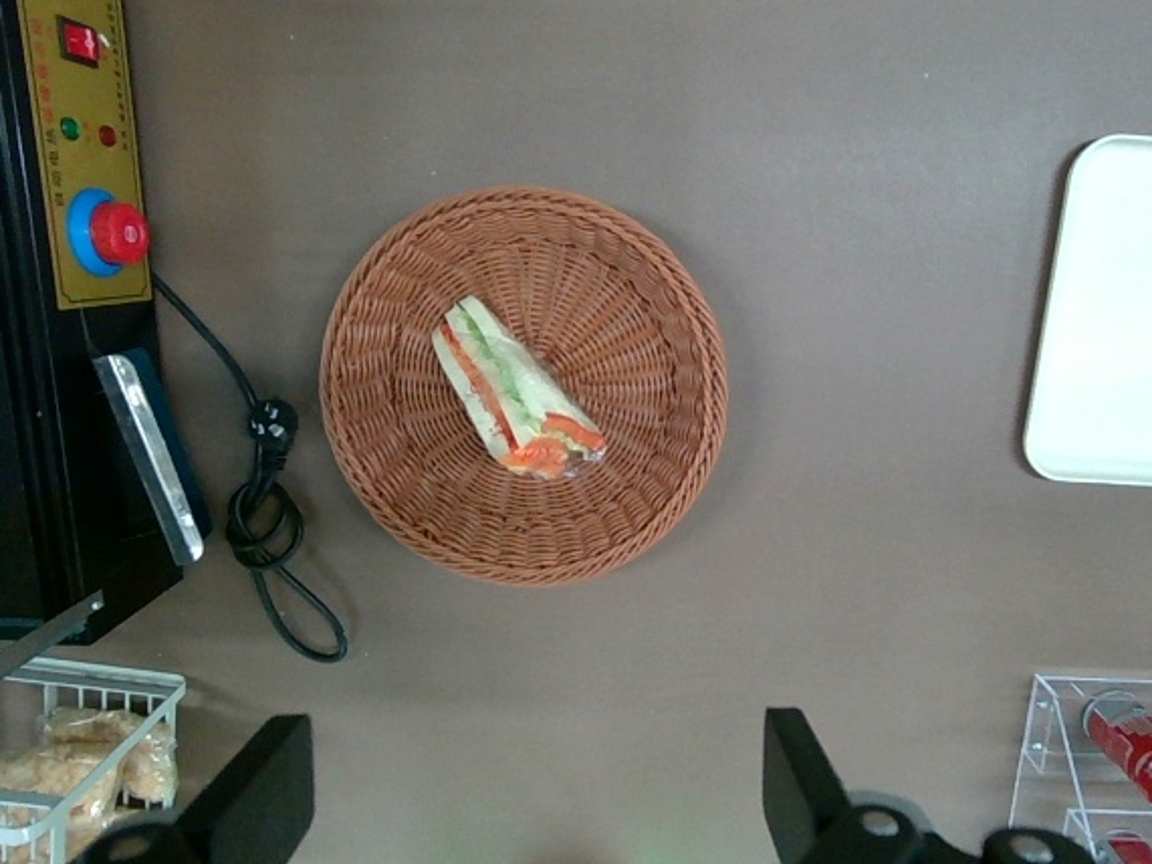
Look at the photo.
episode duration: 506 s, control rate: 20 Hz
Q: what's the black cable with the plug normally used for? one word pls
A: Power
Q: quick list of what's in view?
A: A sandwich in a round wicker basket, a black machine with a gold control panel, a coiled power cable, a white tray, a white wire basket of wrapped bread-like items, a clear rack with red cans, and black gripper fingers.
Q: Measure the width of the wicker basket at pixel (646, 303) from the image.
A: Best guess: 11.7 inches.
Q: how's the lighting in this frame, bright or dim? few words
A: Fairly even, moderately bright
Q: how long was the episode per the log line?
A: The episode lasted 506 s.
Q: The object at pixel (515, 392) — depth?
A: That's 20.4 inches.
